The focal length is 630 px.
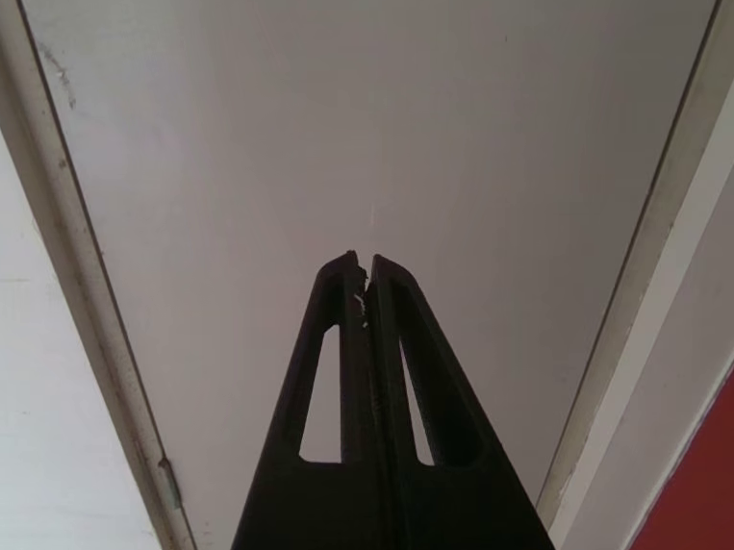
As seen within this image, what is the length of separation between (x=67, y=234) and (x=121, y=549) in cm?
53.1

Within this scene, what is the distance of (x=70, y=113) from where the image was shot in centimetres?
49.0

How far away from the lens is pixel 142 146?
0.51 meters

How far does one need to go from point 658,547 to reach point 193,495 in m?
0.60

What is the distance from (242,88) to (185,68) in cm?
4.6

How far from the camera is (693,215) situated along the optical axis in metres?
0.57

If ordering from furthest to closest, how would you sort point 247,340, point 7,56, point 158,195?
1. point 247,340
2. point 158,195
3. point 7,56

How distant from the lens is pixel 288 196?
55.1cm

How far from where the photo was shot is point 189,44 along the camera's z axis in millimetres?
467

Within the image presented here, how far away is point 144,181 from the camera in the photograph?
532mm

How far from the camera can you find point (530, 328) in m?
0.67

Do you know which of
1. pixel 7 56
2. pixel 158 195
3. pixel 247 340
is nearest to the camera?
pixel 7 56

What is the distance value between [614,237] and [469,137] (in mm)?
180

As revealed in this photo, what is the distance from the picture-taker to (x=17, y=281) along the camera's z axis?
0.55 m

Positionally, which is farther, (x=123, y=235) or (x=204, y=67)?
(x=123, y=235)

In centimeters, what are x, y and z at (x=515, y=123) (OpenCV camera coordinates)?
(11.8, -12.2, 52.7)

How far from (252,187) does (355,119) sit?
0.351 ft

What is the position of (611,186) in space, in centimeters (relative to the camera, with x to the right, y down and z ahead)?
(21.1, -7.7, 56.9)

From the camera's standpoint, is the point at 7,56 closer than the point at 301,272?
Yes

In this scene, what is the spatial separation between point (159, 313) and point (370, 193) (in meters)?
0.25

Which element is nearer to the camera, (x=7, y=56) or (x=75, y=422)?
(x=7, y=56)

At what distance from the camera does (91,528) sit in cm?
81.4

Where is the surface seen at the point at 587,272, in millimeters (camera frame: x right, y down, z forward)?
(210, -1, 626)
